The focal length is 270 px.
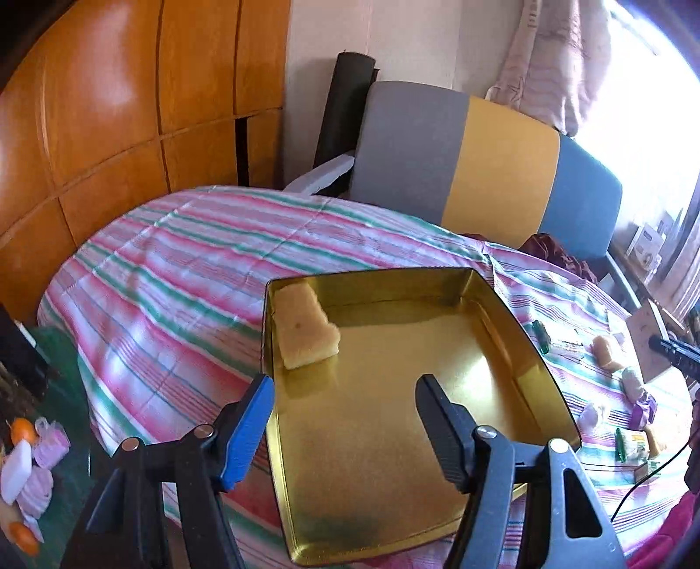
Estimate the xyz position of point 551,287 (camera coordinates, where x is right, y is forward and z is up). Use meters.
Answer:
(0.396, 0.405, 0.036)

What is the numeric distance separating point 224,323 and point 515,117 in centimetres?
108.0

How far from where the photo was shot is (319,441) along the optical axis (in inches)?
8.59

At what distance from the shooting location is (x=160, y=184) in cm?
65.8

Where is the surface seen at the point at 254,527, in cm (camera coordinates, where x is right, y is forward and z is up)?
(-7.3, 15.5, -18.0)

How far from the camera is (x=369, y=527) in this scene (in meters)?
0.164

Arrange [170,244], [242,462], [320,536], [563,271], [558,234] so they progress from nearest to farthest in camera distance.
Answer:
1. [242,462]
2. [320,536]
3. [170,244]
4. [563,271]
5. [558,234]

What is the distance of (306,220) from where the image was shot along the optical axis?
0.488 m

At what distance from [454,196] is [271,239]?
723 millimetres

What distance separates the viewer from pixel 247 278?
36.5 centimetres

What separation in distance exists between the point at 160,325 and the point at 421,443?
334 mm

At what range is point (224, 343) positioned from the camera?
0.285 meters

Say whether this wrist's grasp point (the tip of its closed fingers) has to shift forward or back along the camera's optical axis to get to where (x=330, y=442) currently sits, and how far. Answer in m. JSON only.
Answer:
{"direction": "forward", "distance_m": 0.088}

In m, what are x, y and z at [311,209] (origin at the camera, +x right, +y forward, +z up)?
(-0.066, 0.514, 0.192)

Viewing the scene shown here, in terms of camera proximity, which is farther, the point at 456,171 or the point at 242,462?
the point at 456,171

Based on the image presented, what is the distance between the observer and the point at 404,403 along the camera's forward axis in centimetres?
25.1

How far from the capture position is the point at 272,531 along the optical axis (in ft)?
0.508

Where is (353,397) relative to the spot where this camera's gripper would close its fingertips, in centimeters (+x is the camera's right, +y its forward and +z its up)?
(0.9, 12.3, -5.5)

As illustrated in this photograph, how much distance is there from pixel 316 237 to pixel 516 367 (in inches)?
14.31

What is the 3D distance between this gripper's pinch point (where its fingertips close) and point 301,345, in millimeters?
118

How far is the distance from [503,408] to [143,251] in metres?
0.613

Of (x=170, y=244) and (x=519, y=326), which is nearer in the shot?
(x=519, y=326)

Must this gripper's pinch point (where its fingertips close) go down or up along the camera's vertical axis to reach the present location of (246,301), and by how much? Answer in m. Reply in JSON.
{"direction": "up", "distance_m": 0.040}

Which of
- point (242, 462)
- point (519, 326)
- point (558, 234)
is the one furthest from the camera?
point (558, 234)

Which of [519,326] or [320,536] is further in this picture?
[519,326]

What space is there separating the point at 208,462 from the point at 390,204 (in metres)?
1.022

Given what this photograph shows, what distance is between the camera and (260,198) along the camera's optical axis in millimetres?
548
